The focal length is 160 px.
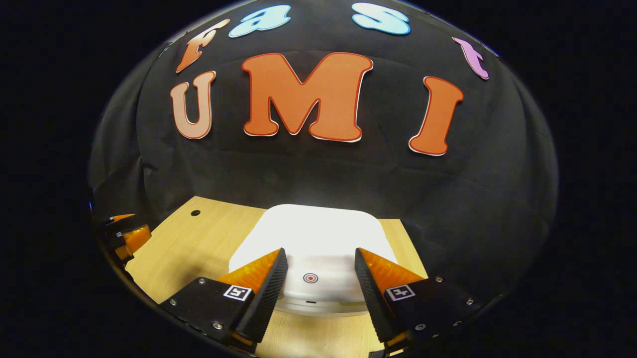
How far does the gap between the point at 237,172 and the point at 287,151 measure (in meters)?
0.227

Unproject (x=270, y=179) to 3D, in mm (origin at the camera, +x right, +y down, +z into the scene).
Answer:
(-169, -13, 534)

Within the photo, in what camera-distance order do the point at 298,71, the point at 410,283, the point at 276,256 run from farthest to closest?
the point at 298,71 > the point at 276,256 > the point at 410,283

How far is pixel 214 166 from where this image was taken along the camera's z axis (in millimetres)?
523

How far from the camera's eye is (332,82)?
12.45 inches

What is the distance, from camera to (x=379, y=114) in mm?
359

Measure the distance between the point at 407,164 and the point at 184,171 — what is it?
3.056 ft

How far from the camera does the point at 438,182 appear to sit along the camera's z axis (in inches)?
18.30

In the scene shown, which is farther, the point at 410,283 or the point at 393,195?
the point at 393,195

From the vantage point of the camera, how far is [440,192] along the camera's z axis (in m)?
0.488

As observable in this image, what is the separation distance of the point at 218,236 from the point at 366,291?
59.8cm

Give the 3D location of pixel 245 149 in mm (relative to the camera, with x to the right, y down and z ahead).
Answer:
(-239, -122, 469)

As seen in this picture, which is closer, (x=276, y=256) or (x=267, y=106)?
(x=276, y=256)

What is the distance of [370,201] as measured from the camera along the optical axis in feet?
1.850

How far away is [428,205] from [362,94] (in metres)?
0.533

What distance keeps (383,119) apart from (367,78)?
13.3cm

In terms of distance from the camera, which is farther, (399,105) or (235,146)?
(235,146)

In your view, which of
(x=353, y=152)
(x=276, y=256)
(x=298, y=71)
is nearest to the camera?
(x=276, y=256)

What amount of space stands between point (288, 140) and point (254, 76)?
0.791ft

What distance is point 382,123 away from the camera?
1.224ft

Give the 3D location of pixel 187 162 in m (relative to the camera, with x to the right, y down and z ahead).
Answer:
(-0.591, -0.103, 0.526)

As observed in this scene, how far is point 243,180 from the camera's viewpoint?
0.555m

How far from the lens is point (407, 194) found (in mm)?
523
